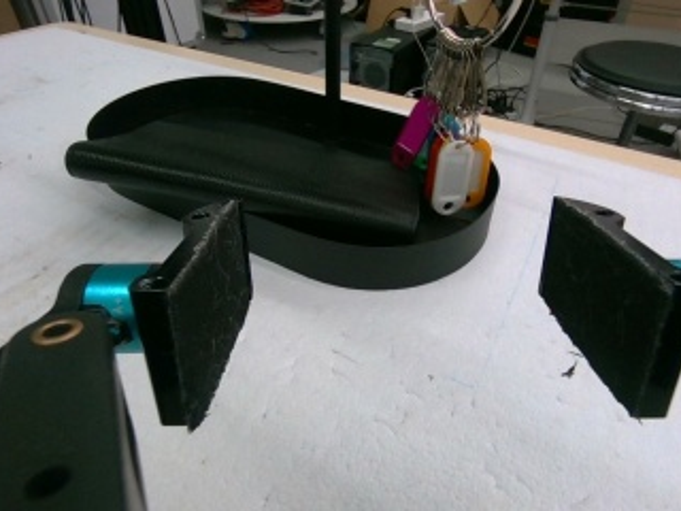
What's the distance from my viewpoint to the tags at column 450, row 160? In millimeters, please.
Approximately 267 millimeters
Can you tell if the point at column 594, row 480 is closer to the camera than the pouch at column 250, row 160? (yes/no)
Yes
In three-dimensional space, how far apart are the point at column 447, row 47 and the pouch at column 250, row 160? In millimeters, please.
Approximately 128 millimeters
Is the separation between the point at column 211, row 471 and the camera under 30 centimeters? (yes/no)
Yes
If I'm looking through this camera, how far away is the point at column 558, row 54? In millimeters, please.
Approximately 1570 millimeters
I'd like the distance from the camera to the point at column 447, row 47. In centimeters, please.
Approximately 25.3 centimeters
